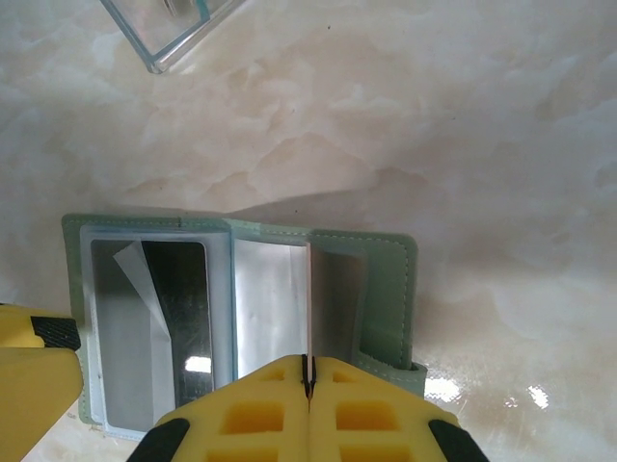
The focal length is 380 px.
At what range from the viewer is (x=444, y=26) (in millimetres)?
130

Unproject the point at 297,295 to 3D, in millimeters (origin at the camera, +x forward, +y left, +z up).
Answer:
(144, 4, -23)

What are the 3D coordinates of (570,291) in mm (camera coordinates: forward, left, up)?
(130, -91, -19)

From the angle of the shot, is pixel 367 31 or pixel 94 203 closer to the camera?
pixel 367 31

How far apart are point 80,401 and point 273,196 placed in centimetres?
14.5

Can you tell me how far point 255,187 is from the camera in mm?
154

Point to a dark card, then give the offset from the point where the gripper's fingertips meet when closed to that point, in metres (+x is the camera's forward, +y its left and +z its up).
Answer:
(177,299), offset (0.061, 0.054, 0.009)

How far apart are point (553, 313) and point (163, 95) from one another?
173 mm

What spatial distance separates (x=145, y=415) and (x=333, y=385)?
0.419ft

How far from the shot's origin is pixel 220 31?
15.0 cm

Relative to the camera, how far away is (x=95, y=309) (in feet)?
0.54

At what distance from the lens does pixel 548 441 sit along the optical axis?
0.14m

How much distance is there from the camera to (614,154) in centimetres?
12.2

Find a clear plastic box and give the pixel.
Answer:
(164, 29)

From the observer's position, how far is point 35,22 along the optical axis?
0.17 metres

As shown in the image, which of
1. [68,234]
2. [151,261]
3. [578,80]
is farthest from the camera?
[68,234]

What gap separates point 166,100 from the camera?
0.16 m

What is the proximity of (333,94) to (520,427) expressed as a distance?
143 millimetres
